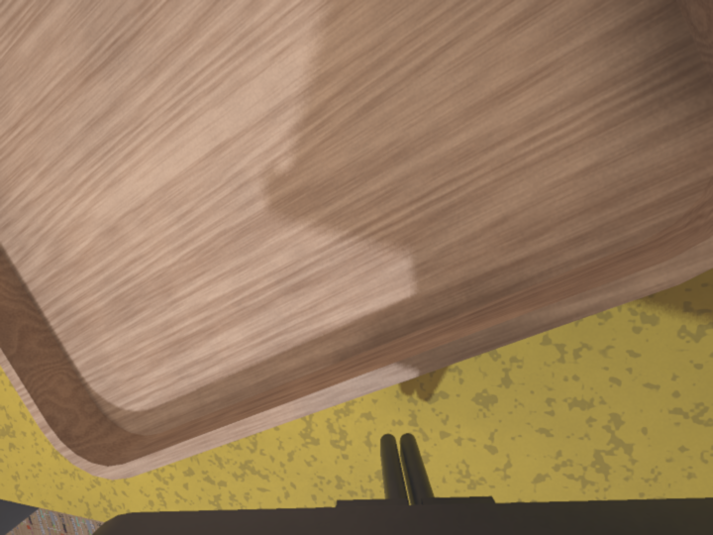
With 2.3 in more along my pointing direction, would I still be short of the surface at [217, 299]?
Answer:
nope
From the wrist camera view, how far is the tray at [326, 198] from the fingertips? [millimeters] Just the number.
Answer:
80
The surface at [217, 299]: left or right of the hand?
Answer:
left
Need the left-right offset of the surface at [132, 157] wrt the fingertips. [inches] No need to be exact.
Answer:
left: 4
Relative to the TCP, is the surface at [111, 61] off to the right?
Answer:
nope
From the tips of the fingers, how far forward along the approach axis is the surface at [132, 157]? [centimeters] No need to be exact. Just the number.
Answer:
2
